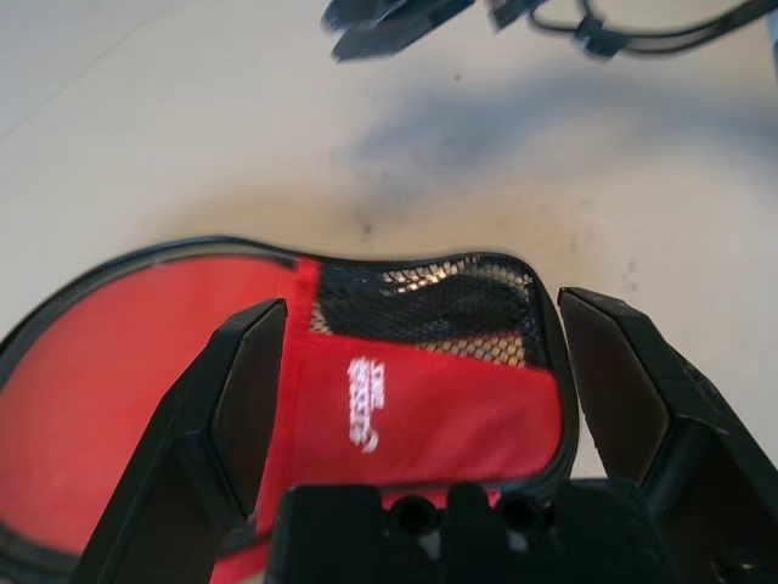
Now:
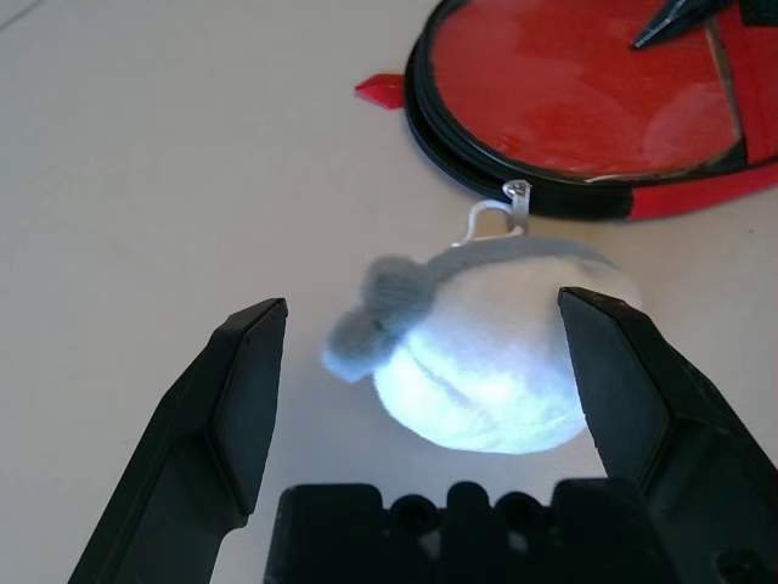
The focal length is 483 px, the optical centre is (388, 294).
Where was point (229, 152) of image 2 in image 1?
out of view
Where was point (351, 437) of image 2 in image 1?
out of view
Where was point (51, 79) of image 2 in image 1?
out of view
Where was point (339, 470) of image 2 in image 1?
out of view
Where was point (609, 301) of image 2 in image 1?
on the gripper
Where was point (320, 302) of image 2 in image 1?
out of view
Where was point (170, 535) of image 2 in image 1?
on the gripper
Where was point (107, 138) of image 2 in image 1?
out of view
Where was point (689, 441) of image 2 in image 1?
on the gripper
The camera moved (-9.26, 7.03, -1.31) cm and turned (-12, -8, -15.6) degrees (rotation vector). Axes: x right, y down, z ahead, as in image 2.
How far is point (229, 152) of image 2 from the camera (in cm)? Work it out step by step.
Same point in image 1: out of view, so can't triangulate
Estimated depth ≈ 25.9 cm
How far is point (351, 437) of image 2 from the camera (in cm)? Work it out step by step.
Same point in image 1: out of view, so can't triangulate
Estimated depth ≈ 18.7 cm
